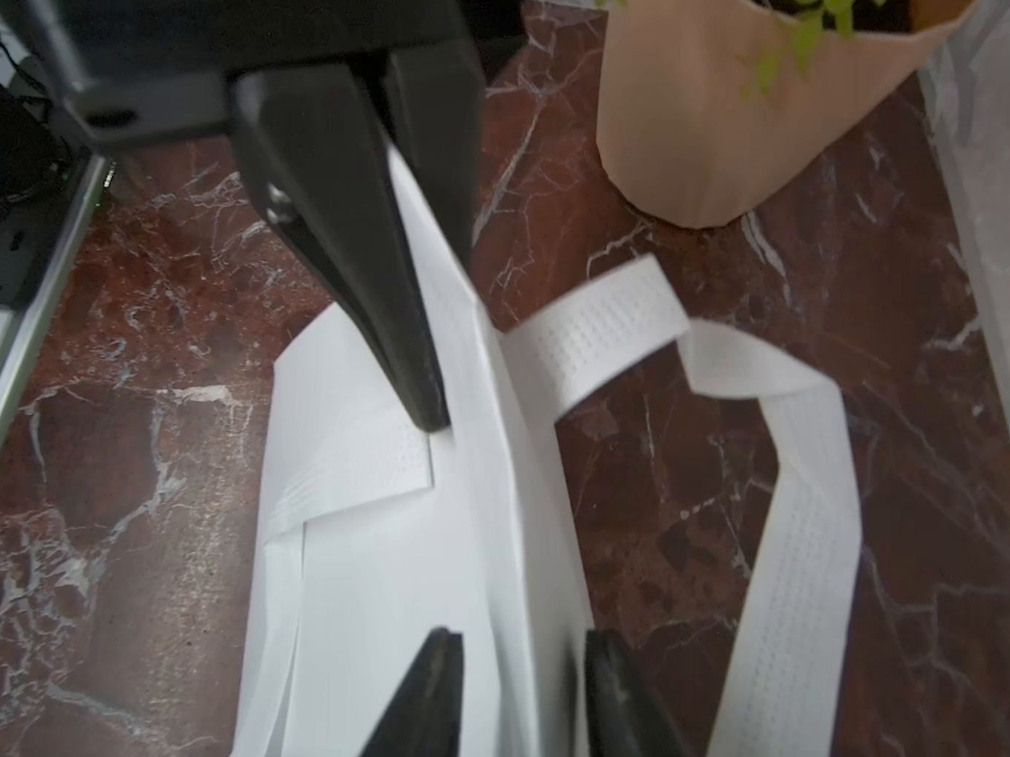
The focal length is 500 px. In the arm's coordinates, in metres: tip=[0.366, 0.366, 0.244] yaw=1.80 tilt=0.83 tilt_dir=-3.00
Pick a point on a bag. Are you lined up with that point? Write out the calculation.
Bag: at (368, 571)
Spot straight below the gripper: (525, 648)
Offset right in the picture ≈ -0.045 m
Offset up in the picture ≈ 0.013 m
Picture right, in the arm's axes = (cos(yaw), sin(yaw)) = (cos(1.80), sin(1.80)) = (-0.227, 0.974)
Picture up, in the arm's axes = (-sin(yaw), cos(yaw)) = (-0.974, -0.227)
Move = offset right · picture right + offset up · picture up = -0.045 · (-0.227, 0.974) + 0.013 · (-0.974, -0.227) = (-0.002, -0.047) m
Goal = tip + move = (0.366, 0.366) + (-0.002, -0.047) = (0.364, 0.319) m
Length of the move = √((-0.002)² + (-0.047)²) = 0.047 m
Lined up (within 0.02 m)? 0.047 ≥ 0.02, so no
